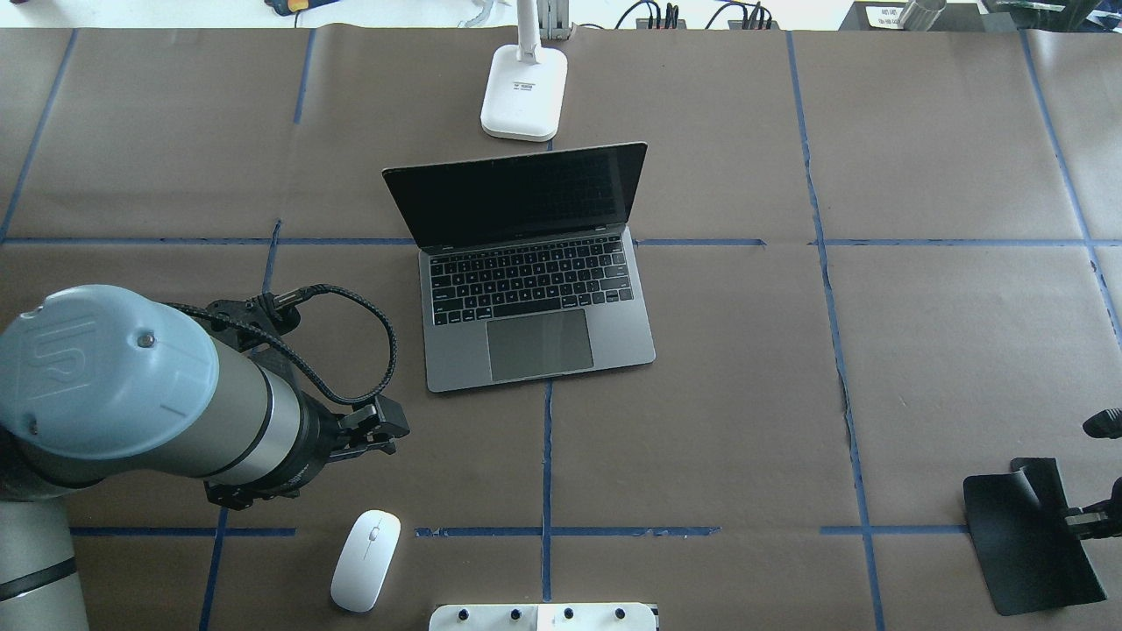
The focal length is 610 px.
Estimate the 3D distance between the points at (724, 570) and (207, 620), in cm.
61.2
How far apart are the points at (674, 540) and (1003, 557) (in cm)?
40.1
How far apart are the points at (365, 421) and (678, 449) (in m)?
0.447
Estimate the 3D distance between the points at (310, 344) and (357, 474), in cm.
19.2
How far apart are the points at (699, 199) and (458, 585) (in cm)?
63.1
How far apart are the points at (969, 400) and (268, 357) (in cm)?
85.2
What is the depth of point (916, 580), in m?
0.739
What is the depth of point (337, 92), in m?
0.983
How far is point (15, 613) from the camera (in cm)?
28.3
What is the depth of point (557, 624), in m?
0.708
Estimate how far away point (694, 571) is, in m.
0.741
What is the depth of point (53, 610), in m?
0.297
